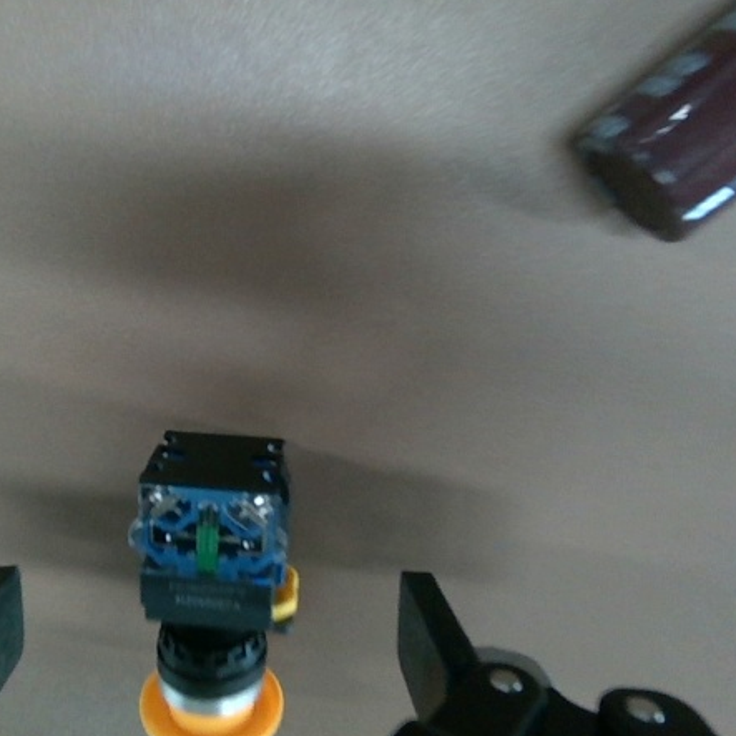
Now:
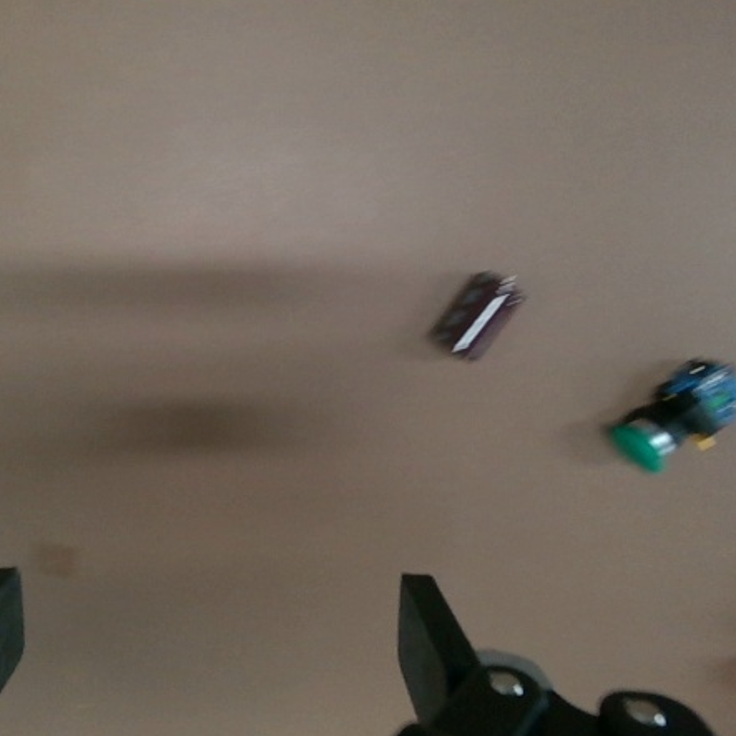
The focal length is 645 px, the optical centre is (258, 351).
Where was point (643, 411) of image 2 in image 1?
out of view
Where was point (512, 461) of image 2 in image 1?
[656, 523]
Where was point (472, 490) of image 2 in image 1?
[534, 564]
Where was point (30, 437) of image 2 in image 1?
out of view
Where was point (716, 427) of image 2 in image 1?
out of view
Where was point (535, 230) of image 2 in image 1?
out of view
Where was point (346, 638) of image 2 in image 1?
out of view
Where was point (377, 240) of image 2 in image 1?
out of view
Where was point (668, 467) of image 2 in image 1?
out of view
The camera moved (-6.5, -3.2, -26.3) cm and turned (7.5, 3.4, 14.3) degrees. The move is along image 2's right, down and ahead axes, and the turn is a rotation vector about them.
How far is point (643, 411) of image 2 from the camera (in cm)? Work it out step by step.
Same point in image 1: out of view, so can't triangulate
Depth by eye ≈ 42.5 cm
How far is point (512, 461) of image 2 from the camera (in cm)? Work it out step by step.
Same point in image 1: (656, 523)
Lens distortion: small
Corrected for the turn = (656, 523) rotated by (-7.5, -3.4, -14.3) degrees = (657, 507)
Parallax in x = 657 - 512 = 145 px
Pixels from centre = 657 - 258 = 399 px
Depth = (focal length × move right - pixels from centre × move ahead) / parallax = (645 × (-6.5) - 399 × (-26.3)) / 145 = (-4192.5 - (-10493.7)) / 145 = 6301.2 / 145 = 43.5 cm
